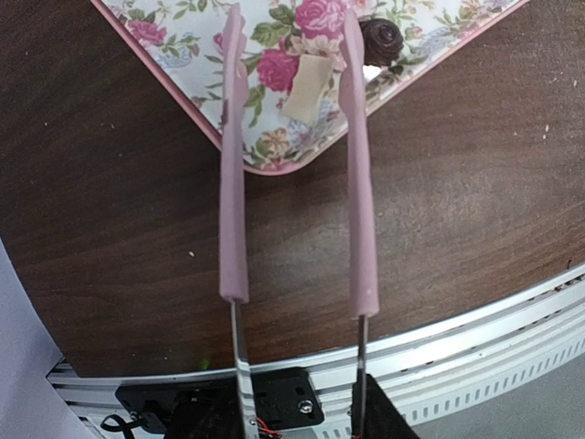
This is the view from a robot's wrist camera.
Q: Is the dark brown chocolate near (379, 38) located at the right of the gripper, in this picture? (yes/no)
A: yes
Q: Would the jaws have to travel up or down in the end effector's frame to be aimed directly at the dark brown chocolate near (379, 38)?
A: up
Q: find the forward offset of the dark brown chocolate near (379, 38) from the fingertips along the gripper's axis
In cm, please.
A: 9.9 centimeters
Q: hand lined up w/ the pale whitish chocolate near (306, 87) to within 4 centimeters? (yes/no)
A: no
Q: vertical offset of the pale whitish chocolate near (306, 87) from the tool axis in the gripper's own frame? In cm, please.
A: up 9.2 centimeters
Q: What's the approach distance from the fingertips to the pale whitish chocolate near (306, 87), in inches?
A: 3.7 inches
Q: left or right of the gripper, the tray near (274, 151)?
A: left
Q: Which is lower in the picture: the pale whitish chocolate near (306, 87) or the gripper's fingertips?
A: the gripper's fingertips
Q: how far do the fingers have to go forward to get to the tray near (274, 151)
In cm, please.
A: 10.7 centimeters
